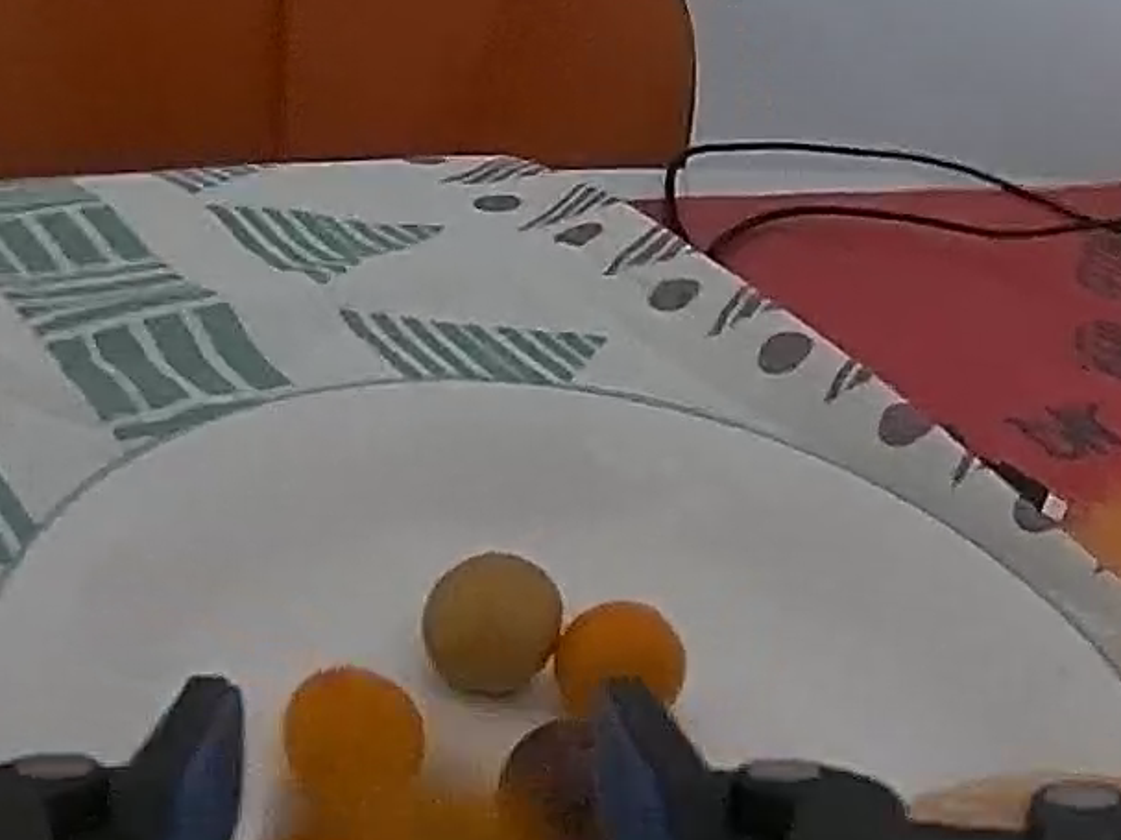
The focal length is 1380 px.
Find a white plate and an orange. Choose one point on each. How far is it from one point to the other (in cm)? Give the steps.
White plate: at (279, 538), depth ≈ 25.3 cm
Orange: at (619, 637), depth ≈ 24.3 cm
Offset in the image plane ≈ 6.4 cm
Depth offset = 25.3 − 24.3 = 1.0 cm
Distance = √(offset in the image plane² + depth offset²) = √(6.4² + 1.0²) = 6.5 cm
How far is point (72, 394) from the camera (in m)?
0.327
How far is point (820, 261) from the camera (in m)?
0.513
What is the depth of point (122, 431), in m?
0.316
